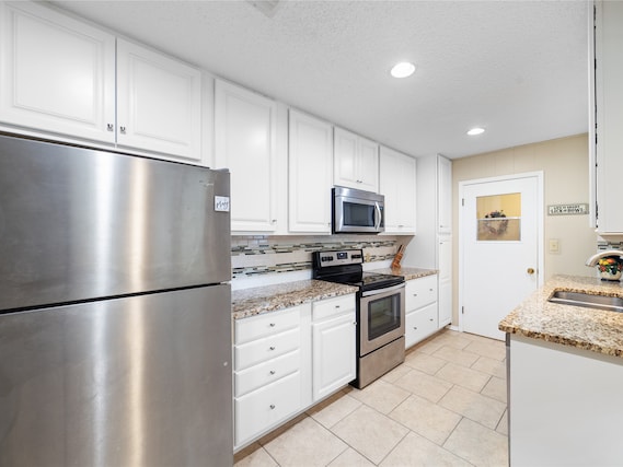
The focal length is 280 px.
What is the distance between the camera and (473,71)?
1.68 metres

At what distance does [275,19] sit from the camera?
133 centimetres

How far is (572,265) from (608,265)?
59cm

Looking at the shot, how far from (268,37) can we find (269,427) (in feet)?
7.38

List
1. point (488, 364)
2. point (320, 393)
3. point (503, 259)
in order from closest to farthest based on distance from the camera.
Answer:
point (320, 393) < point (488, 364) < point (503, 259)

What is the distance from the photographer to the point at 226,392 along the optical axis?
1.42 m

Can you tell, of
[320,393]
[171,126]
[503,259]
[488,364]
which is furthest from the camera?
[503,259]

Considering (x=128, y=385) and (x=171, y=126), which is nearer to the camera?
(x=128, y=385)

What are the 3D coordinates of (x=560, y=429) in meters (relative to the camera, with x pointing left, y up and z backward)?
(-1.01, -0.80, -1.08)

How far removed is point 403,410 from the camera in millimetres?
2032

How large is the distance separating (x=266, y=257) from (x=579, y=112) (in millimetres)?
2871

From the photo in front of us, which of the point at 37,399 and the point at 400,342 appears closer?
the point at 37,399

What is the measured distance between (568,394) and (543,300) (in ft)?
2.36

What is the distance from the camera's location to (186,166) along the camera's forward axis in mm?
1289

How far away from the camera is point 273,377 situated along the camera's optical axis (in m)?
1.75

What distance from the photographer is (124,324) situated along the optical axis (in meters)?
1.12

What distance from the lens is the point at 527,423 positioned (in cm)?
116

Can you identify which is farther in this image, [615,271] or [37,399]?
[615,271]

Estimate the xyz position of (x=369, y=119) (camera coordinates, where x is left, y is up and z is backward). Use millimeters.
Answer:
(-521, 1011, -2434)

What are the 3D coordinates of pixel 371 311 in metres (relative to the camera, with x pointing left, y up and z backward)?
(-0.54, -0.69, -2.42)

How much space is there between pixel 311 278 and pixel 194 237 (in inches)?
62.7

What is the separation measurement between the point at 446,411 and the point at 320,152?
226 cm

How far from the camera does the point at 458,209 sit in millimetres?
3583
